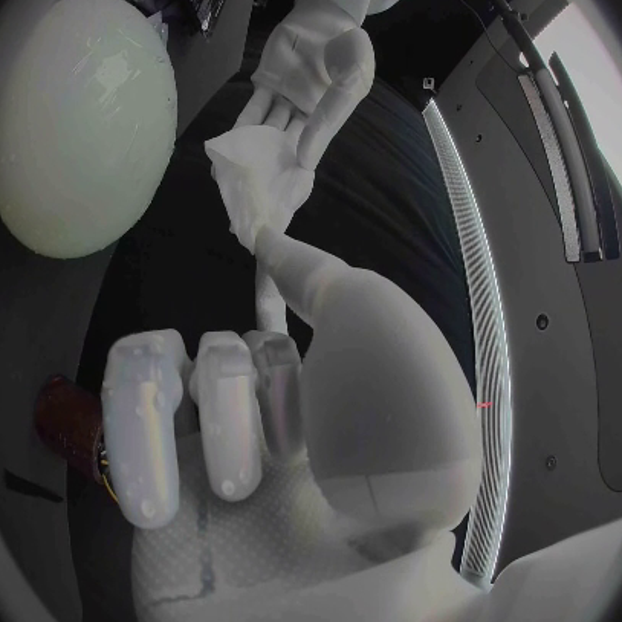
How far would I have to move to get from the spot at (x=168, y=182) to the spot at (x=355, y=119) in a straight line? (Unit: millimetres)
1166 millimetres

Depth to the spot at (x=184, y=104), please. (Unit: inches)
11.3 inches

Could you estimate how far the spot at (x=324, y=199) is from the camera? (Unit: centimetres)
83.5 centimetres

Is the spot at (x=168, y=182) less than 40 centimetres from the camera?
no

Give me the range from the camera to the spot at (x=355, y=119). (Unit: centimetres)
111.6 centimetres

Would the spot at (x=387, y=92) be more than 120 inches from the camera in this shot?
no

